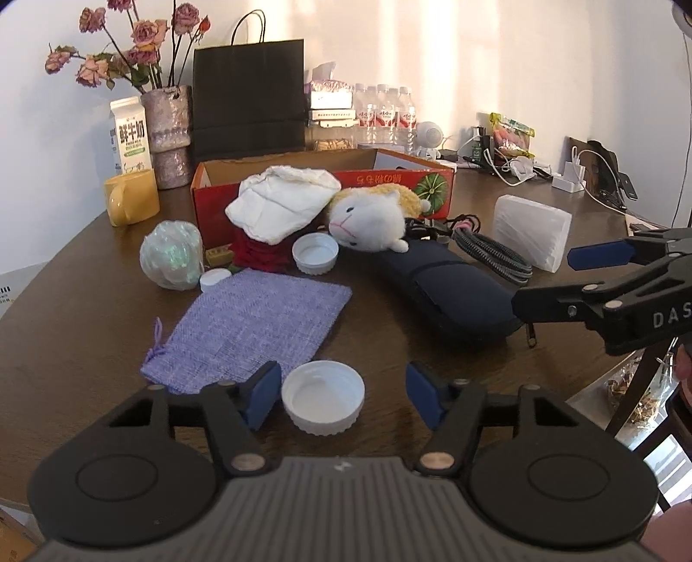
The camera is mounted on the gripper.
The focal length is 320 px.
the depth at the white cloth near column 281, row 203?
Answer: roughly 11.3 in
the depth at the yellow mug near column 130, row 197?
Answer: roughly 16.2 in
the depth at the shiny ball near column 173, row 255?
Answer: roughly 9.5 in
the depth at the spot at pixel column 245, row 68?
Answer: roughly 22.3 in
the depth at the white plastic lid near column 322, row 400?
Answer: roughly 5.9 in
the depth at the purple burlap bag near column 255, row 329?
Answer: roughly 7.8 in
